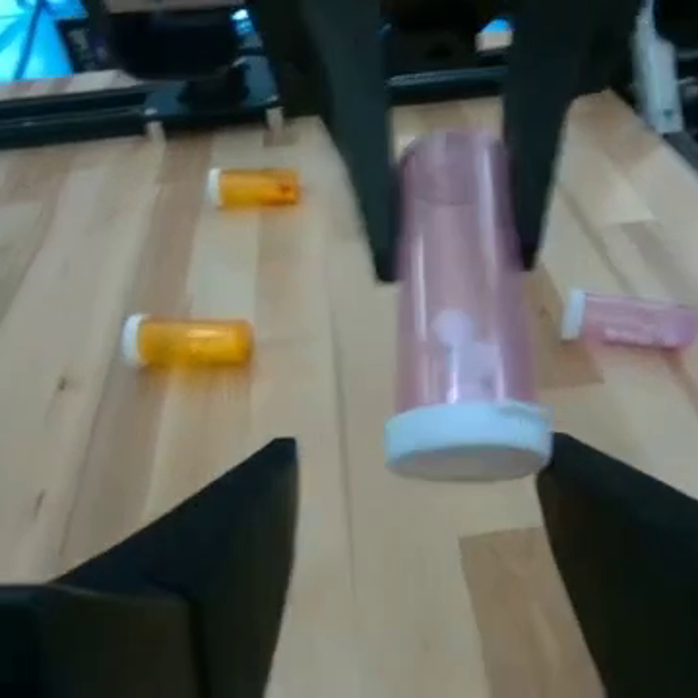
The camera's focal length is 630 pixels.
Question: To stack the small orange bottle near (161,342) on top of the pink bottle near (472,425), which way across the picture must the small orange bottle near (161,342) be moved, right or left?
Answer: right

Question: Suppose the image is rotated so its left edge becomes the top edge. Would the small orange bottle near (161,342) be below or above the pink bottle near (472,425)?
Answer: above

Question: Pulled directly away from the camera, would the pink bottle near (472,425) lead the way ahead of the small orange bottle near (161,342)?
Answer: no

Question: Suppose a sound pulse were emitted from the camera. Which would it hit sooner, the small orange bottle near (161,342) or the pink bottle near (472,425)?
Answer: the pink bottle

